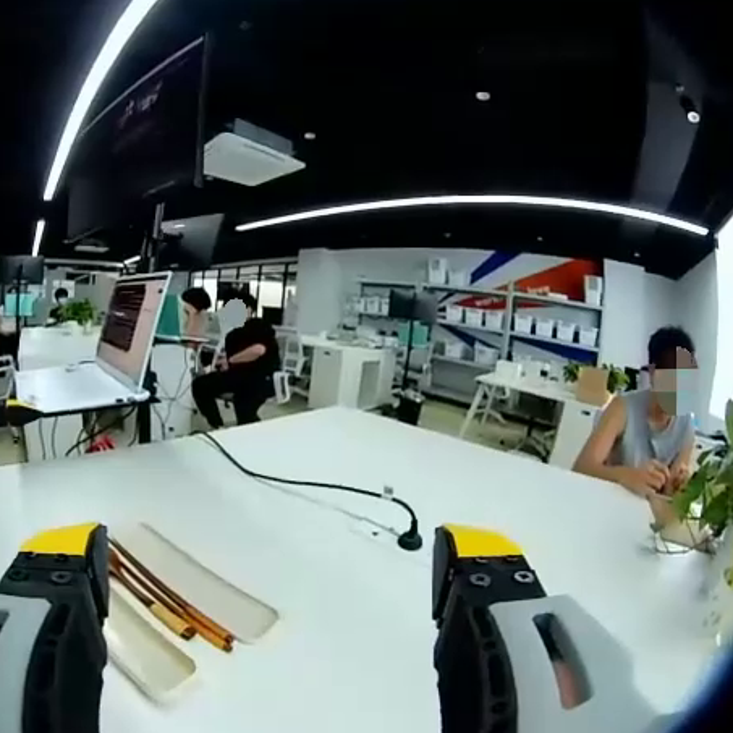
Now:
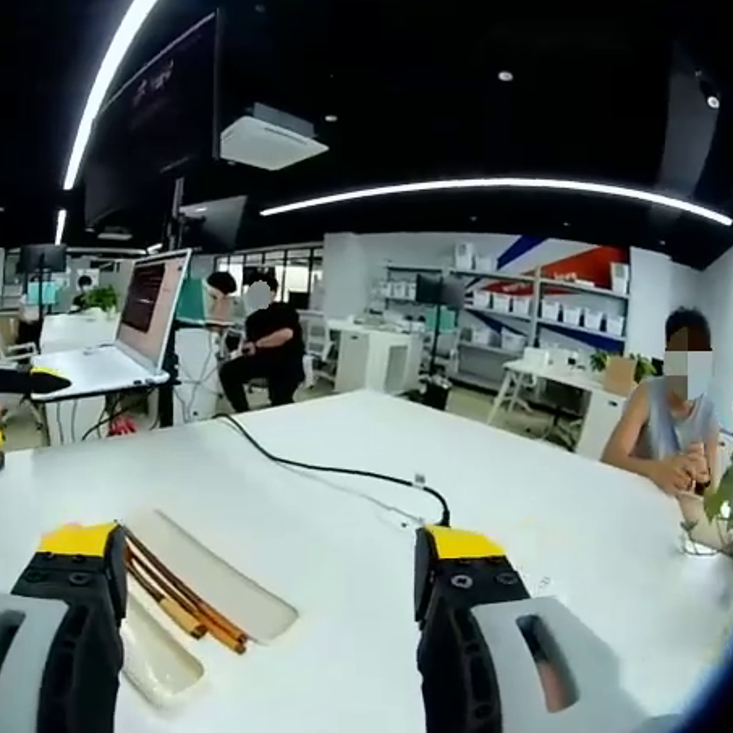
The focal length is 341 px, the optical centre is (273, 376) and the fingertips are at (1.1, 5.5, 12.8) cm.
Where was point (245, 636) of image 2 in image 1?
[231, 636]
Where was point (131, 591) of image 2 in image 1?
[120, 595]
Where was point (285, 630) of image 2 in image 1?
[267, 630]
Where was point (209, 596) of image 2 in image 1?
[196, 601]
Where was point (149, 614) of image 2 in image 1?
[141, 617]
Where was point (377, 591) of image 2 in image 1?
[352, 595]
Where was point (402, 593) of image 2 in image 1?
[376, 598]
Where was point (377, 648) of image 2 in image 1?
[358, 649]
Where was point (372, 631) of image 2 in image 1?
[351, 634]
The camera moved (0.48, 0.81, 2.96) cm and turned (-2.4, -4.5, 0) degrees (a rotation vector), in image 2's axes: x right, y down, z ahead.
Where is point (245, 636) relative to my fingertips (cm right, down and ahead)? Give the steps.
In image 1: (231, 636)
Lens distortion: too large to triangulate
Estimated depth ≈ 23.4 cm
Right of the camera ≈ -2.5 cm
Down from the camera ≈ 22.8 cm
From the fingertips = (right, down, depth) - fingertips = (-2.5, 22.8, 23.4) - (1.1, 5.5, 12.8) = (-3.6, 17.3, 10.6) cm
Between the fingers? no
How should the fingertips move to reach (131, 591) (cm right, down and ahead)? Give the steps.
In image 1: (120, 595)
Lens distortion: too large to triangulate
Estimated depth ≈ 26.5 cm
Right of the camera ≈ -13.9 cm
Down from the camera ≈ 21.2 cm
From the fingertips = (right, down, depth) - fingertips = (-13.9, 21.2, 26.5) - (1.1, 5.5, 12.8) = (-15.0, 15.7, 13.7) cm
Between the fingers? no
